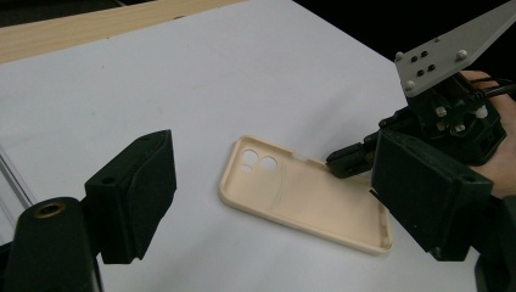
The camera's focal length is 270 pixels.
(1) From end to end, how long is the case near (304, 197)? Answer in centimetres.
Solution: It comes to about 17.1 cm.
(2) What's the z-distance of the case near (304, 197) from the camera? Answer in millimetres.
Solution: Estimated at 262 mm.
